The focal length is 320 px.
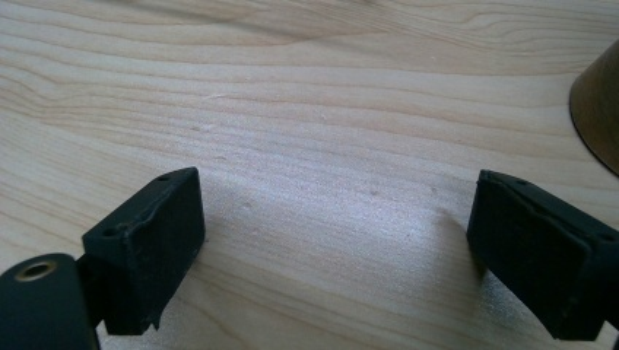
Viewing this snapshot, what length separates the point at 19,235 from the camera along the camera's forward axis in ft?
0.33

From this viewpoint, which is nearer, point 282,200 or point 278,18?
point 282,200

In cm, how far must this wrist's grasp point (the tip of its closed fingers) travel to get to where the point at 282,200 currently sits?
1.9

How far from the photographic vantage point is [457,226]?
0.10m

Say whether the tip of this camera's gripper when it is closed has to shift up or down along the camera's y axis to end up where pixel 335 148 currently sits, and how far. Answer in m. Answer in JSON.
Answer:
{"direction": "up", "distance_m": 0.018}

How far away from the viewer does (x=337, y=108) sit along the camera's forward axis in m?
0.12

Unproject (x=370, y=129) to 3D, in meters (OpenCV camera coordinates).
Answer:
(0.023, -0.017, 0.117)

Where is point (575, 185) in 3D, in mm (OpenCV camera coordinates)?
(91, 3, 107)

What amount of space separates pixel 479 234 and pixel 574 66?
10.0 centimetres

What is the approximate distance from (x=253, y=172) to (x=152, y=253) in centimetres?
5.1

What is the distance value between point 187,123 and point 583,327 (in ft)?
0.41

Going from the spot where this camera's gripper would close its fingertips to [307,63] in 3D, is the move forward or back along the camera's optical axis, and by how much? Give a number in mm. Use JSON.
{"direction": "forward", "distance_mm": 19}

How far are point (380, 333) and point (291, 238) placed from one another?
3.7cm

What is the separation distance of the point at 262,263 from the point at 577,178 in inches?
4.35

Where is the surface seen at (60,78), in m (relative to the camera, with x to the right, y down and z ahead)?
(-0.101, -0.040, 0.128)

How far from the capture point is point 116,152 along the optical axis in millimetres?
113

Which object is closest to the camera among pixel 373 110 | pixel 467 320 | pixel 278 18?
pixel 467 320

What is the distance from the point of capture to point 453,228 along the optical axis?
0.329 feet

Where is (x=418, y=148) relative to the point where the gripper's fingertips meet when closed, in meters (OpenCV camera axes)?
(0.031, -0.018, 0.001)

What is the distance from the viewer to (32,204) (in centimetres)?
10.4

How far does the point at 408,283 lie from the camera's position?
0.09 m

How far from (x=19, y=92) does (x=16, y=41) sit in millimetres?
31

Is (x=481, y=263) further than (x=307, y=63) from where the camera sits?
No

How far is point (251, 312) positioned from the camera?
0.09m

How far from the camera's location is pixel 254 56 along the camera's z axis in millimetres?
134

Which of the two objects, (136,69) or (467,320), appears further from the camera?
(136,69)

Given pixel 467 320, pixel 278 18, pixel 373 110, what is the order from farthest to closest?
pixel 278 18
pixel 373 110
pixel 467 320
